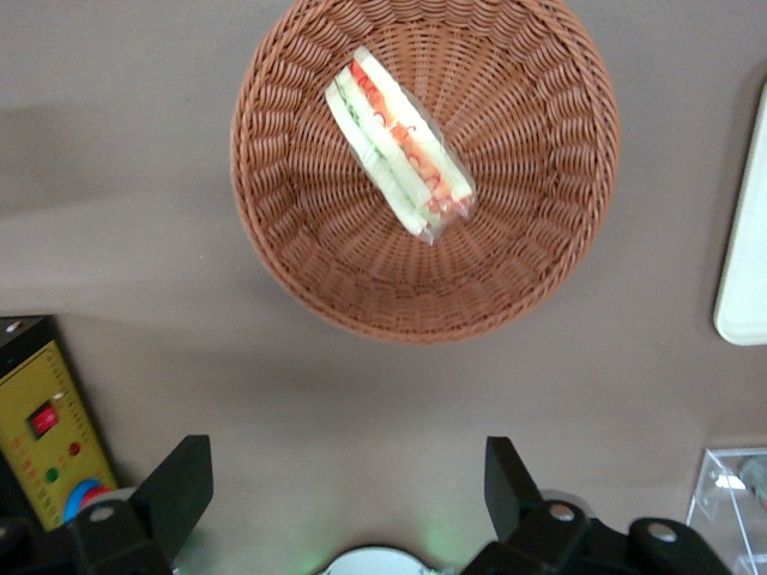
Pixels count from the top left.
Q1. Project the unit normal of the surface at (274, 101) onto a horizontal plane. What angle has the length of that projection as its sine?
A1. 63 degrees

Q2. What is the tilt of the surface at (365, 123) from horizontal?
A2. 49 degrees

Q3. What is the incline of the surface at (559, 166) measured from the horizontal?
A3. 57 degrees

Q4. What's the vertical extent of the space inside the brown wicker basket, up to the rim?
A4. 45 millimetres

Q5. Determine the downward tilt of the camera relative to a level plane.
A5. 66 degrees

